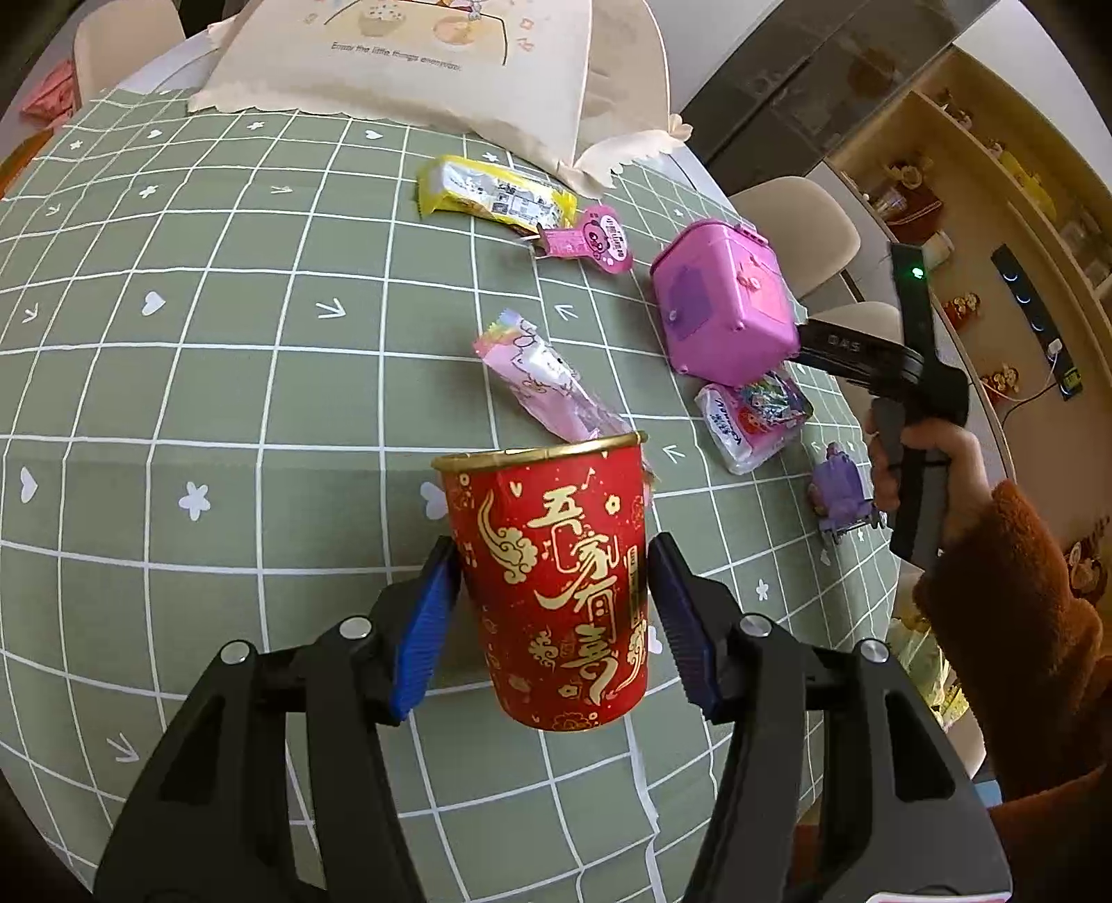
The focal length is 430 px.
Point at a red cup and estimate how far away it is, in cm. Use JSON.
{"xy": [546, 525], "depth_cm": 9.4}
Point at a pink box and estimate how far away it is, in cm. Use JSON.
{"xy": [720, 287], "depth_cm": 22.8}
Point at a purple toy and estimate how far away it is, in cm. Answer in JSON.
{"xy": [835, 490], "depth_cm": 27.7}
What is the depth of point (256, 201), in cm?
17.2
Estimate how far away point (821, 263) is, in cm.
81.2
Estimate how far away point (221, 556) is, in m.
0.114
